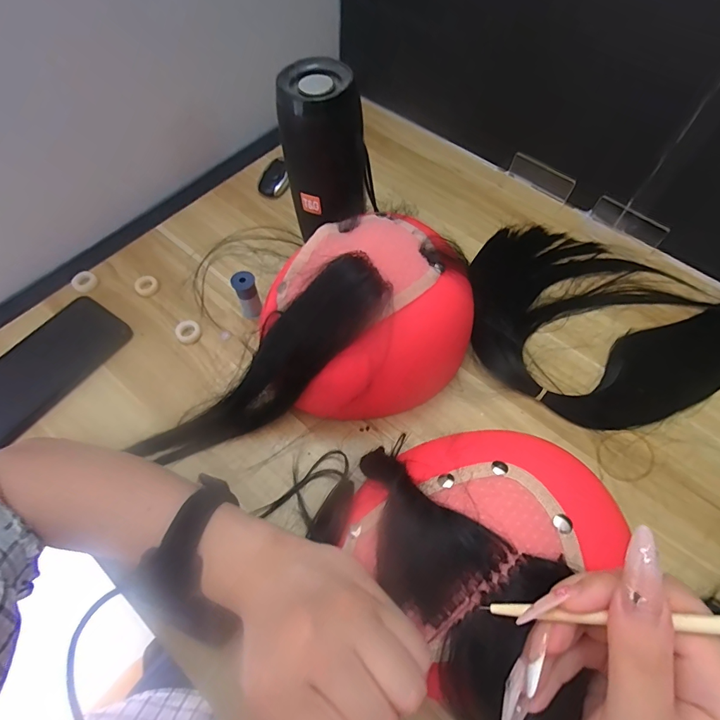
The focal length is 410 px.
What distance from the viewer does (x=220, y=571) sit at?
0.235m

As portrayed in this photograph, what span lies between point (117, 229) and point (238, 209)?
136mm

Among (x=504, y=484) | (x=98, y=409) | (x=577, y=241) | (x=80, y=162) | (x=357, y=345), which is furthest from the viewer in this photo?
(x=577, y=241)

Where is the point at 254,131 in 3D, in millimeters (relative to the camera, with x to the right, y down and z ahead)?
(-138, -297, 535)

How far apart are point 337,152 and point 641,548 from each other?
323 millimetres

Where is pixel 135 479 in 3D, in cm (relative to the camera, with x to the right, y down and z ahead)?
(-16.8, 9.0, 30.7)

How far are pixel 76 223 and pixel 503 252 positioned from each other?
44.4cm

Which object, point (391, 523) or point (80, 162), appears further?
point (80, 162)

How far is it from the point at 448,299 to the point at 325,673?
244mm

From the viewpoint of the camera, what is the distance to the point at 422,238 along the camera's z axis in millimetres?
313

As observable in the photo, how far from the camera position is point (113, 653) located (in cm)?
53.9

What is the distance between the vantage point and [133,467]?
312 millimetres

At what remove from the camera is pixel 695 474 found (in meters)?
0.352

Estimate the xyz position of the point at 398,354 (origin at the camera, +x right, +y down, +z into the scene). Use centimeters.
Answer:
(2.9, -0.4, 30.2)

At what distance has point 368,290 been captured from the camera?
286 mm

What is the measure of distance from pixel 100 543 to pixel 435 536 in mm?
229

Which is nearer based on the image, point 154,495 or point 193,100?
point 154,495

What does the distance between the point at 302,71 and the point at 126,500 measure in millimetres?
346

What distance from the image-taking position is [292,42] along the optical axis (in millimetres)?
506

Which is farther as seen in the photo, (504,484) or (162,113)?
(162,113)

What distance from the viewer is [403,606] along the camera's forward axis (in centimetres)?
21.4

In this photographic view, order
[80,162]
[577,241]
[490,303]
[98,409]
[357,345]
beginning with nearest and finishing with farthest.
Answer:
[357,345] < [80,162] < [98,409] < [490,303] < [577,241]

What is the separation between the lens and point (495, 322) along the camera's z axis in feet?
1.363
